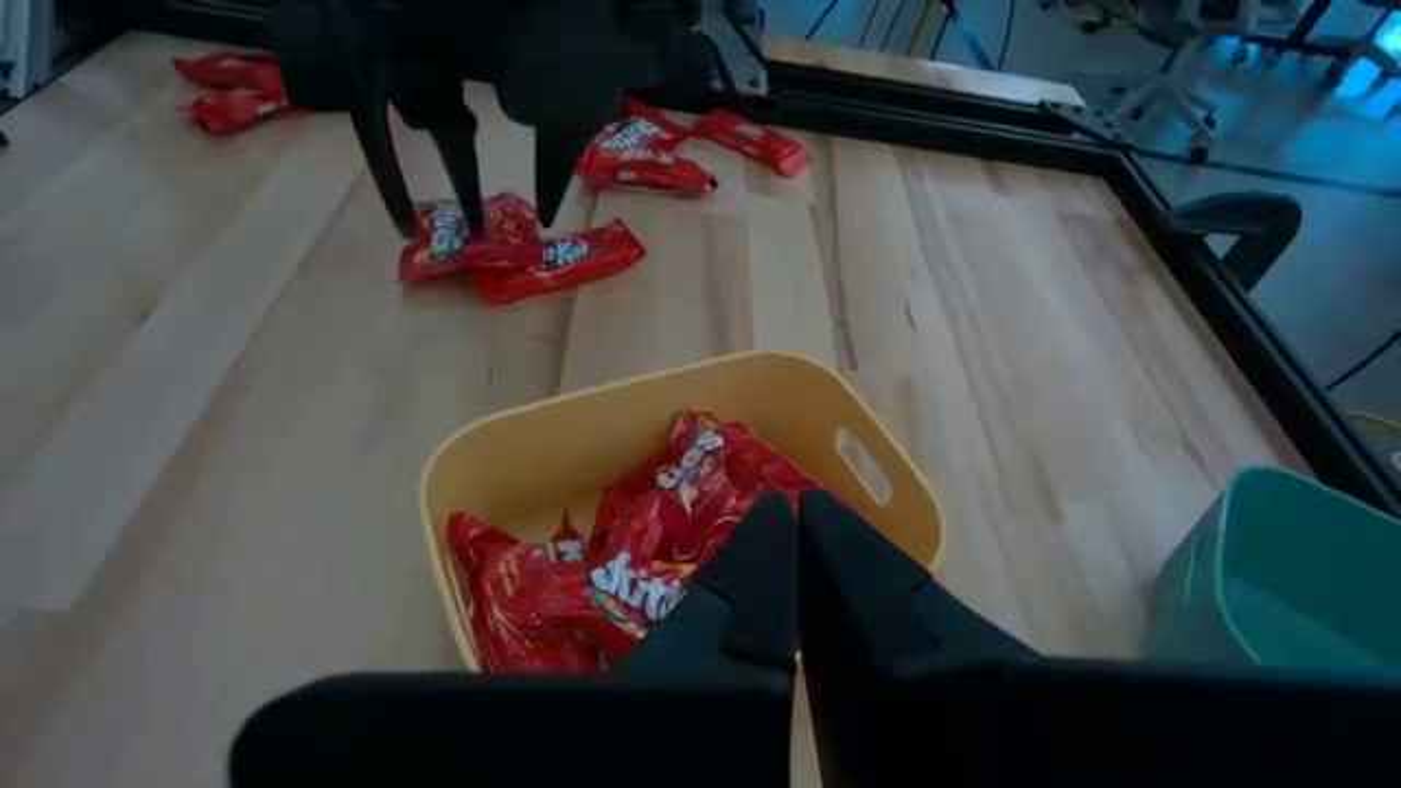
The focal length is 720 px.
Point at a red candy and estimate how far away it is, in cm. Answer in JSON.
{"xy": [723, 128], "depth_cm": 50.1}
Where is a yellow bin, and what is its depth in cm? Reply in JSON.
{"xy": [528, 462], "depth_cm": 25.7}
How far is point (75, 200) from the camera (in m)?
0.360
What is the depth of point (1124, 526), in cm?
32.1
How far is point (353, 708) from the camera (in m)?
0.037
